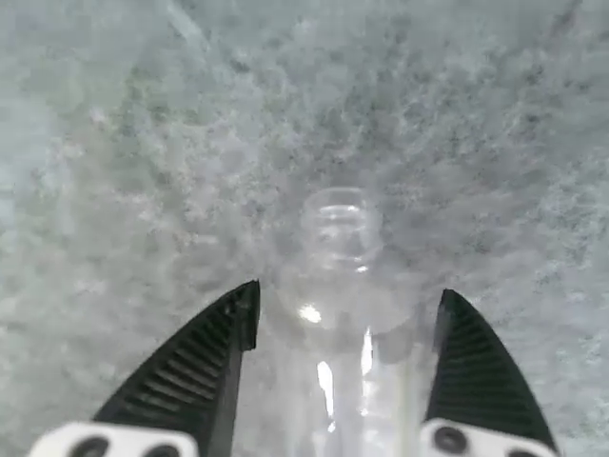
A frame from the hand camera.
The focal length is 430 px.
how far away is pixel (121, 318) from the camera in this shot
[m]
0.142 m
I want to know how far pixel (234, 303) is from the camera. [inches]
4.6 in
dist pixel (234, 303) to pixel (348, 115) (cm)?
5.9 cm
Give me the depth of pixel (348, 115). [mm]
116 mm
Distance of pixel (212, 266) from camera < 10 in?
yes
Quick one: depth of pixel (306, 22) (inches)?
4.3 in
